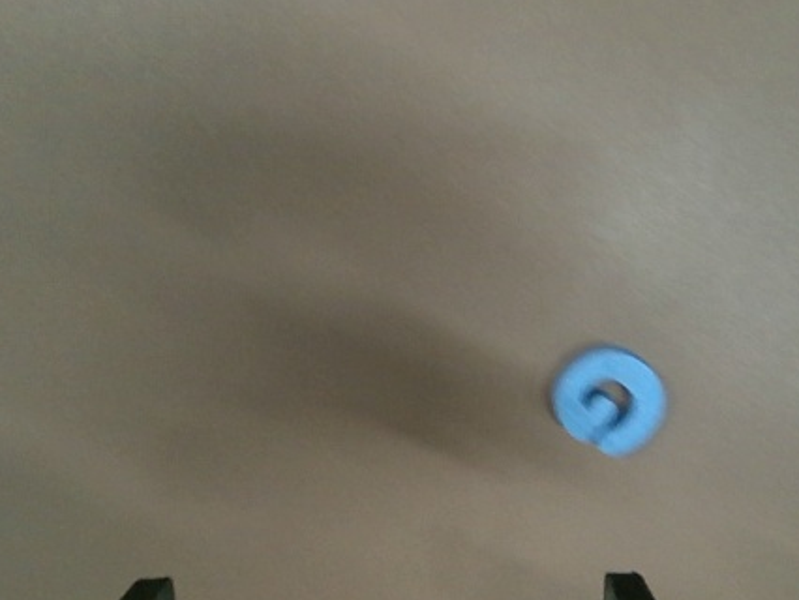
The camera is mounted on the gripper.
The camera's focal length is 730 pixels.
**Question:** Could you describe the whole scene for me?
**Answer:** A light-blue piece shaped like a letter G lies on a plain brownish surface, towards the lower right. Soft shadows cross the surface and there is a paler sheen at the right. Two dark tips, probably the gripper's, poke in at the bottom edge.

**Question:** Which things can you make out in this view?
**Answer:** A G-shaped piece, a plain surface, two dark tips

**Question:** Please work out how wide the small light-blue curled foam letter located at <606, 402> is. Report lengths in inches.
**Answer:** approximately 1.3in

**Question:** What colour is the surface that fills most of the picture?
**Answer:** Brownish tan

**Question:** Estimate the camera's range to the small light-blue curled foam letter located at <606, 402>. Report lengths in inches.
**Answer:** approximately 8.7in

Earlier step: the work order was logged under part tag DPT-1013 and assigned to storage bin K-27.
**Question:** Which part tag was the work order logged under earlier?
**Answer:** DPT-1013

